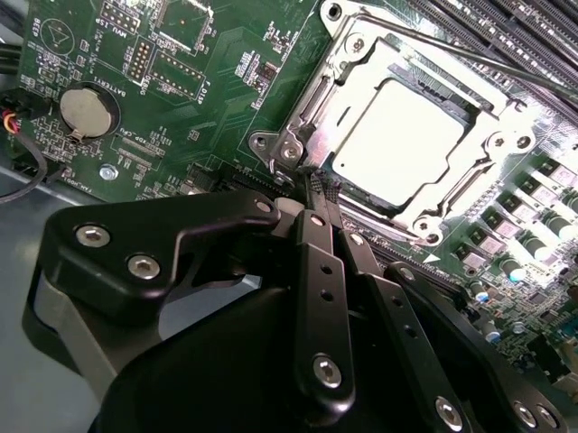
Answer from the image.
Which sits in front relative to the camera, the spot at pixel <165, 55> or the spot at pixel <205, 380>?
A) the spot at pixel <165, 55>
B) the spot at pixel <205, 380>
B)
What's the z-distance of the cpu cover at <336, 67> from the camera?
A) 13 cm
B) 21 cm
A)
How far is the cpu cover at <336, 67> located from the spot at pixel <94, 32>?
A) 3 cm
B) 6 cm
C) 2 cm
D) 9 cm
D)
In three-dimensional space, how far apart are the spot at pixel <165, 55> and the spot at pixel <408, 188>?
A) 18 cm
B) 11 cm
B)
